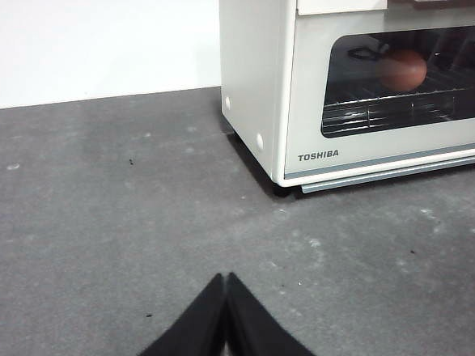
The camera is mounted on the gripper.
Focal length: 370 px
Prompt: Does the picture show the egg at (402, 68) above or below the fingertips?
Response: above

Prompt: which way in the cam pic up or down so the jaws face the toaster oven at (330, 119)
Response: up

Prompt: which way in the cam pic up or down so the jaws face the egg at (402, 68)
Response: up

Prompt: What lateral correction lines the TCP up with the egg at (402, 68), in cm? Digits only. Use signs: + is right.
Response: +15

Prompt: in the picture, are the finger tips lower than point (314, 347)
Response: no

